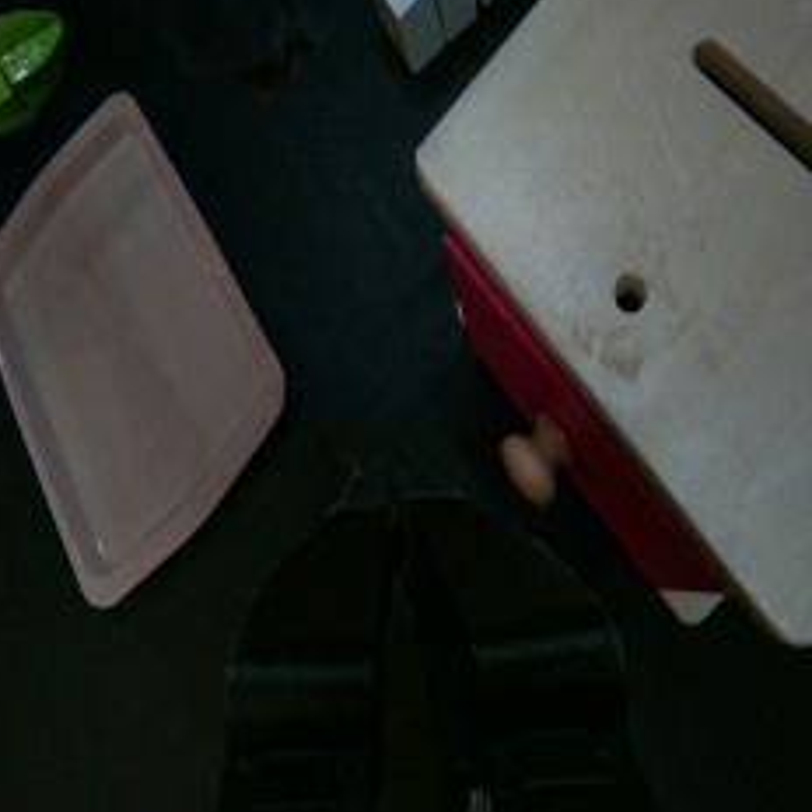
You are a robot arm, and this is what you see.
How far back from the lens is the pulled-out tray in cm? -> roughly 34.7cm
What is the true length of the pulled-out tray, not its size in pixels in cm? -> roughly 25.0cm
